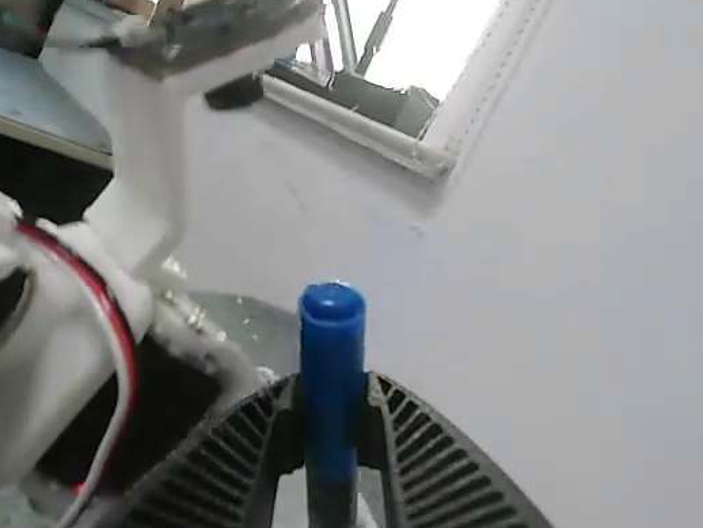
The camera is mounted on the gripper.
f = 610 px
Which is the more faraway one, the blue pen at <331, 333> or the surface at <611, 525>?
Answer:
The surface at <611, 525>.
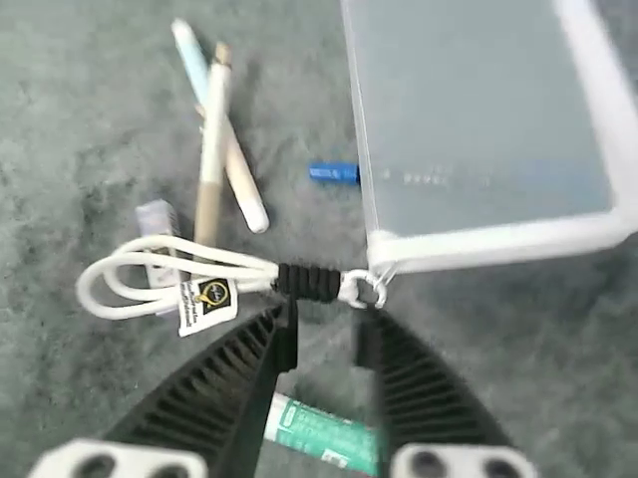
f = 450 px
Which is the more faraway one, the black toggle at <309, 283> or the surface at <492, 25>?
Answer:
The surface at <492, 25>.
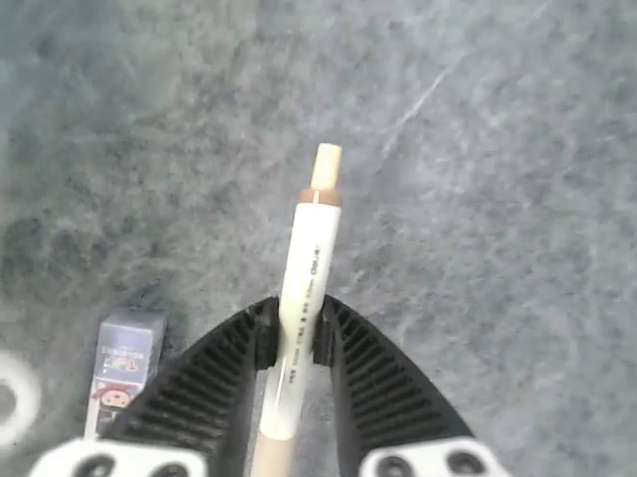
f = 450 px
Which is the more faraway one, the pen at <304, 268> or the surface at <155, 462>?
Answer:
The pen at <304, 268>.
